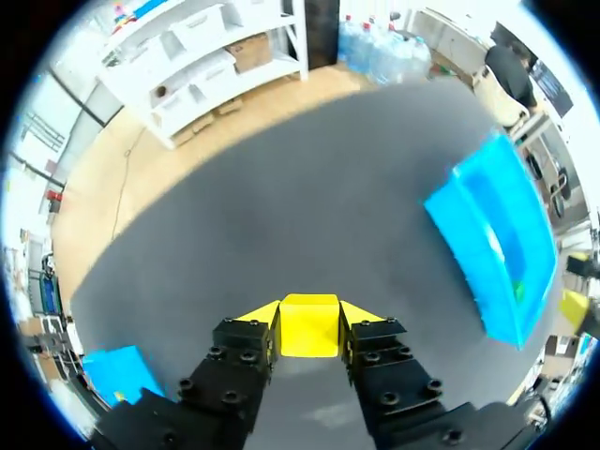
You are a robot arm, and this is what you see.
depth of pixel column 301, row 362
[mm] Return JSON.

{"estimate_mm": 174}

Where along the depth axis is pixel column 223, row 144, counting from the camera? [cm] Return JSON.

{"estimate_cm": 108.9}

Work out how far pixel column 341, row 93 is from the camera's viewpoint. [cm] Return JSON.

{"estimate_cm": 117.2}

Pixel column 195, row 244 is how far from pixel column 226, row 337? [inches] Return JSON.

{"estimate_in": 6.5}

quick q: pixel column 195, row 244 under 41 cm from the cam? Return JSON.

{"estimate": true}

